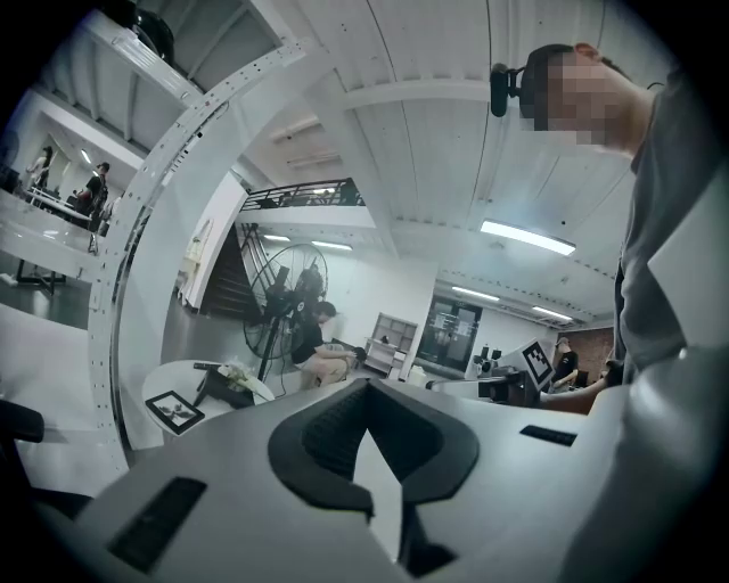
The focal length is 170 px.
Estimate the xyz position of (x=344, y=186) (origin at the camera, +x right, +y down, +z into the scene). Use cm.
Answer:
(-45.1, -244.6, 356.8)

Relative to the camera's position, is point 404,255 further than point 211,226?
Yes

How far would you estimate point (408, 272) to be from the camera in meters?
3.689

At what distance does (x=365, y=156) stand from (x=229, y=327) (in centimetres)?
329.9

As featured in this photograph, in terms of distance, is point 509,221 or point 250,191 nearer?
point 509,221

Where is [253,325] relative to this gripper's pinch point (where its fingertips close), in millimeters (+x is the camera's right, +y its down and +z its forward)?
(-594, 120, 702)

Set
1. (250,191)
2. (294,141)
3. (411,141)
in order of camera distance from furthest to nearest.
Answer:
(250,191), (294,141), (411,141)

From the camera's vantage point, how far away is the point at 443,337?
4.727 m

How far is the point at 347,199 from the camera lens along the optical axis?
3.447m

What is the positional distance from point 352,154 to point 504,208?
6.315 feet

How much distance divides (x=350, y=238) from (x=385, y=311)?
1859mm

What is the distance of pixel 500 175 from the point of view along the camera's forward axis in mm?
1303

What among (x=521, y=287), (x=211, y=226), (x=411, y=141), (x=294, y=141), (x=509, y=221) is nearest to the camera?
(x=411, y=141)

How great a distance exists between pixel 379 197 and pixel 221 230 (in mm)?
2432

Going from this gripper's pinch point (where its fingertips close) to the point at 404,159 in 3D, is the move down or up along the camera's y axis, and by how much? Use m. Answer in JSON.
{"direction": "up", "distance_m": 1.554}

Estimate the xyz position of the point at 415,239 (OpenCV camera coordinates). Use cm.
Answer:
(96.5, -100.4, 311.0)

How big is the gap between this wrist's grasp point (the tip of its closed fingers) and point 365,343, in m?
3.586

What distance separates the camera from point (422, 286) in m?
3.574

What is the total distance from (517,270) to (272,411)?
13.498ft

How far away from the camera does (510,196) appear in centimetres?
146.0

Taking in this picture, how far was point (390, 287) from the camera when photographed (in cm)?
370.5

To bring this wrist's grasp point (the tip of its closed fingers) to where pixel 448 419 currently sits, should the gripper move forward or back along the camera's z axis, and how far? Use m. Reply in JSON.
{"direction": "back", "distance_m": 0.055}

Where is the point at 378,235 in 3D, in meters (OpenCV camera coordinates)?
(0.273, -1.087, 3.148)

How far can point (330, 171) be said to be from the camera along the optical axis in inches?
153.86

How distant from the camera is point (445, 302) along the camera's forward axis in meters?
4.901

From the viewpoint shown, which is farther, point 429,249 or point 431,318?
point 431,318

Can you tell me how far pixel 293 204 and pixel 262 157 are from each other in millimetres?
2515
